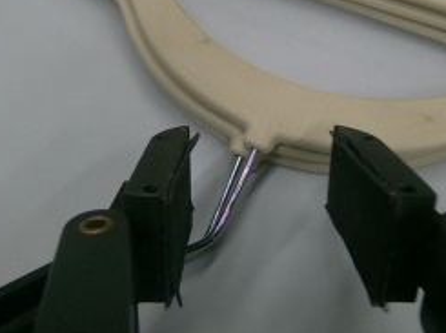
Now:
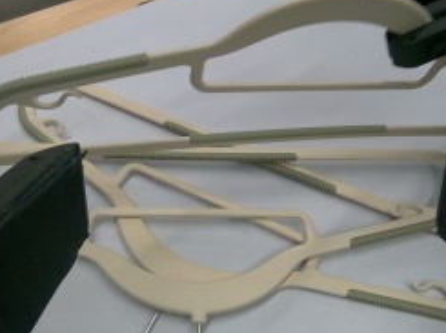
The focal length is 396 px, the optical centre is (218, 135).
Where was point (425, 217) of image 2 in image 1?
out of view
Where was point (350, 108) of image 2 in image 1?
out of view
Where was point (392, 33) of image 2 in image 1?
moved
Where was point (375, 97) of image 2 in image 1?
out of view
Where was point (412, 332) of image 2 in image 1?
out of view
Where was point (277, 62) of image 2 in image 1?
out of view
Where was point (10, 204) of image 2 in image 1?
on the gripper
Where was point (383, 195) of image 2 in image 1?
out of view
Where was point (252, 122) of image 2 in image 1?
out of view
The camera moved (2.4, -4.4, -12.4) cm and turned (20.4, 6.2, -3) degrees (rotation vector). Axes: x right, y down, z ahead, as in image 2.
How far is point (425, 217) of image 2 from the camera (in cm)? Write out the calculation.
Match in image 1: out of view, so can't triangulate
Estimated depth ≈ 28.3 cm
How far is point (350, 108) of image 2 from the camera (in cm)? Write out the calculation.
Match in image 1: out of view, so can't triangulate
Estimated depth ≈ 37.2 cm
